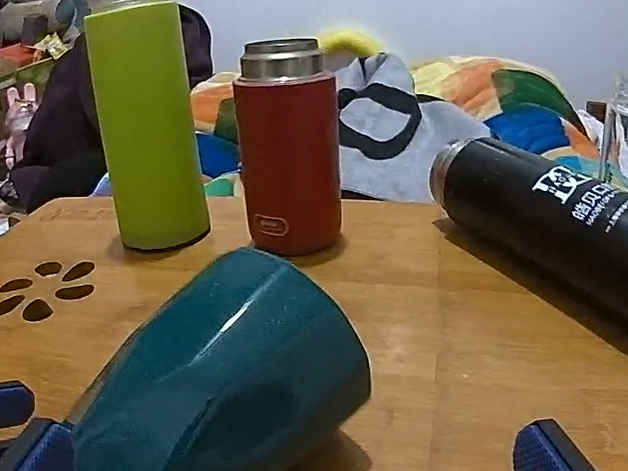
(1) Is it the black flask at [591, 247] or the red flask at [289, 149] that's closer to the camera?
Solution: Out of the black flask at [591, 247] and the red flask at [289, 149], closest to the camera is the black flask.
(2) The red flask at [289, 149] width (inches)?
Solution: Side to side, the width of the red flask at [289, 149] is about 2.3 inches.
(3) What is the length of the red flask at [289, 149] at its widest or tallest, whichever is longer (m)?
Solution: The estimate for the length of the red flask at [289, 149] is 0.129 meters.
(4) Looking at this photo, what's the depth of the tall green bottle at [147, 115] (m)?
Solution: The camera is separated from the tall green bottle at [147, 115] by 0.305 meters.
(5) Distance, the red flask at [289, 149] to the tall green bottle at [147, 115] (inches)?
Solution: The red flask at [289, 149] and the tall green bottle at [147, 115] sit about 3.7 inches from each other.
